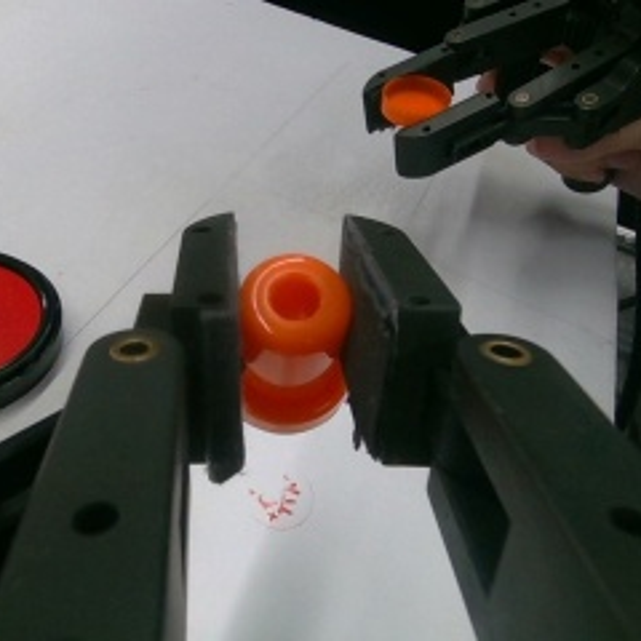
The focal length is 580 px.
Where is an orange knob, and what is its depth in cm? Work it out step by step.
Location: (292, 289)
Edge pixels: (295, 255), (295, 431)
Span in pixels = 431 − 255 = 176 px
Real span ≈ 3.1 cm
Depth = focal length × real span / span in pixels = 580 × 3.1 / 176 = 10.2 cm
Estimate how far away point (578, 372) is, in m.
0.249
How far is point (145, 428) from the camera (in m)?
0.060
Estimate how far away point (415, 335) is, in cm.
7.8
